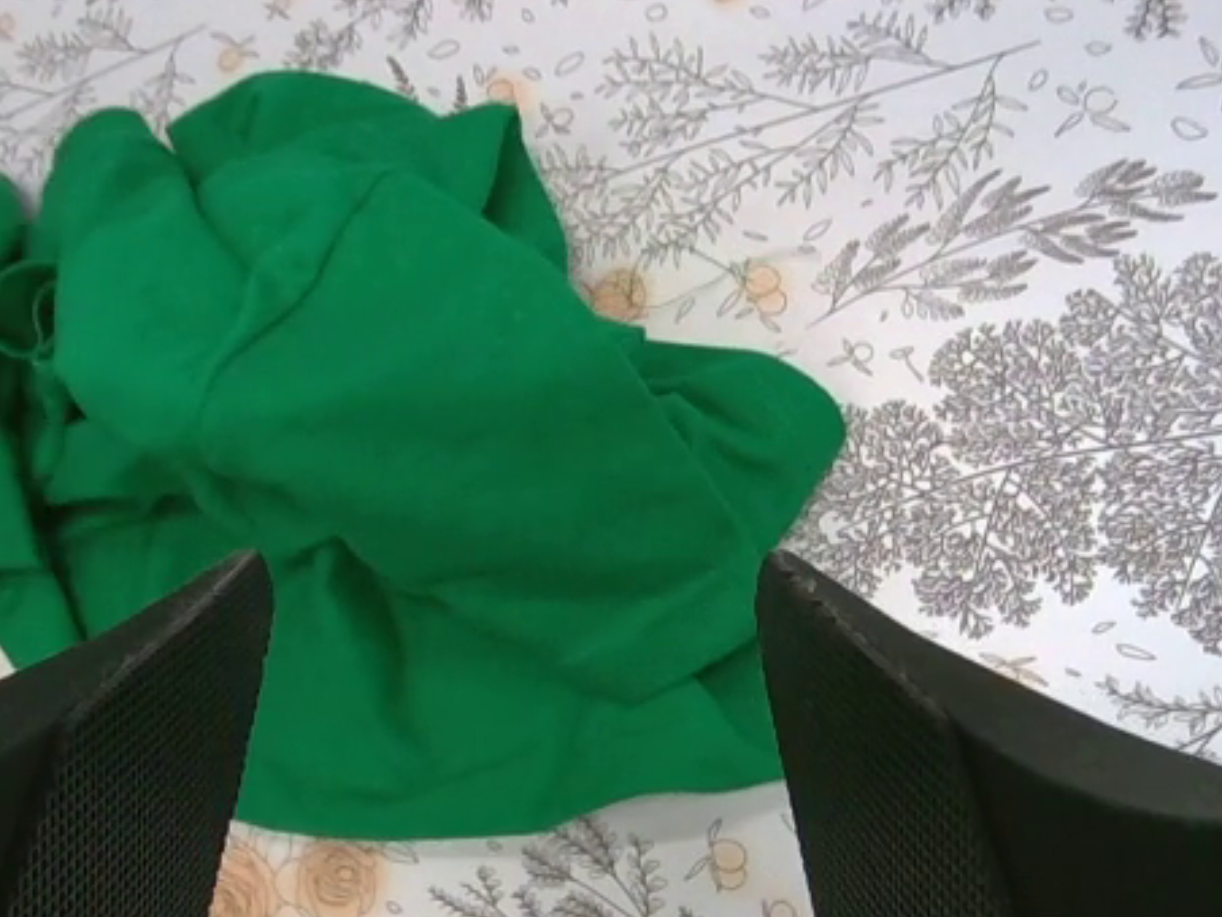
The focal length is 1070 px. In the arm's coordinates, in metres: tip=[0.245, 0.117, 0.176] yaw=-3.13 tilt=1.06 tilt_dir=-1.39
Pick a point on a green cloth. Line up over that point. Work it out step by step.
Green cloth: pixel (293, 334)
Spot straight below the gripper: (670, 596)
Gap right in the picture ~ -0.085 m
Gap up in the picture ~ 0.065 m
Picture right, in the arm's axes = (cos(yaw), sin(yaw)) = (cos(-3.13), sin(-3.13)) = (-1.000, -0.012)
Picture up, in the arm's axes = (-sin(yaw), cos(yaw)) = (0.012, -1.000)
Move = gap right * picture right + gap up * picture up = -0.085 * (-1.000, -0.012) + 0.065 * (0.012, -1.000) = (0.086, -0.064) m
New position = tip + move = (0.245, 0.117) + (0.086, -0.064) = (0.331, 0.053) m
Distance to move = sqrt(0.086**2 + (-0.064)**2) = 0.107 m
Lined up to begin with (within 0.02 m)? 0.107 >= 0.02, so no
